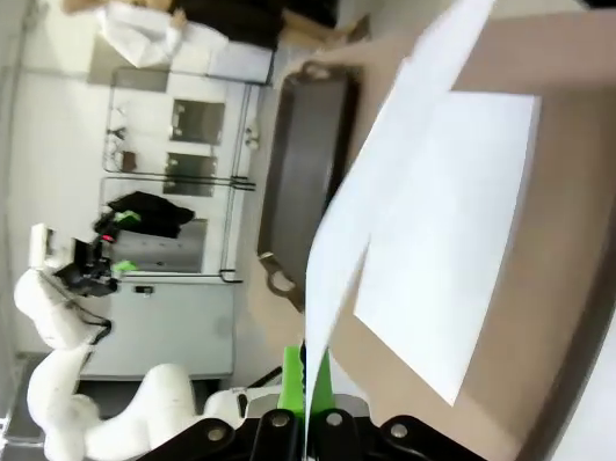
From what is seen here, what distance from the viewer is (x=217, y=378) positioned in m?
5.187

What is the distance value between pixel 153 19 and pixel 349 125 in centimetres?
168.6

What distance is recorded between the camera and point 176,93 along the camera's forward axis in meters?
4.013

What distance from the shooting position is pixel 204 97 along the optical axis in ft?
13.561

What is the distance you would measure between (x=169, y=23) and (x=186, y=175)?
8.678 ft

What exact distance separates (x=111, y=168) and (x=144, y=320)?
1837 millimetres

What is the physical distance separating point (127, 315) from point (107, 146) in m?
1.985

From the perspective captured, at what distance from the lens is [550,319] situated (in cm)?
28.1

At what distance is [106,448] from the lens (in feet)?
2.779

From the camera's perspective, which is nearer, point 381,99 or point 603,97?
point 603,97

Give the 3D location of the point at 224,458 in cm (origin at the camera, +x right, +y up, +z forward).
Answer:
(-2.0, -5.5, 9.0)

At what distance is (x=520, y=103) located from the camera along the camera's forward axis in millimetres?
317

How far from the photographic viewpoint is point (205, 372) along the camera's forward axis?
5104 mm

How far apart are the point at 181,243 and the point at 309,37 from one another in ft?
10.122

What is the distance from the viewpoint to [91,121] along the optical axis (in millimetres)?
3771

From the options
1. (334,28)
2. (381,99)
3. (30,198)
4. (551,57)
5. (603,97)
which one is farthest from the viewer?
(30,198)

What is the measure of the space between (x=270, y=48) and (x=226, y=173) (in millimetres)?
2508

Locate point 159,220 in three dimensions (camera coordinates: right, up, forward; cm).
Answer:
(-153.9, 10.9, 417.4)

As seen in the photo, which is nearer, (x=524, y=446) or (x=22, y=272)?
(x=524, y=446)

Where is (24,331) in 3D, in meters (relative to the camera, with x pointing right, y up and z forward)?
(-3.412, -1.193, 4.142)

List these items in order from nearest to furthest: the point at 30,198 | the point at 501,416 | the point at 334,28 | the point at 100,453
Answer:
the point at 501,416
the point at 100,453
the point at 334,28
the point at 30,198

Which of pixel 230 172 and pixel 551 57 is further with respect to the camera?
pixel 230 172

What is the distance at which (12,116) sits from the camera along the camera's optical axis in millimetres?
3421
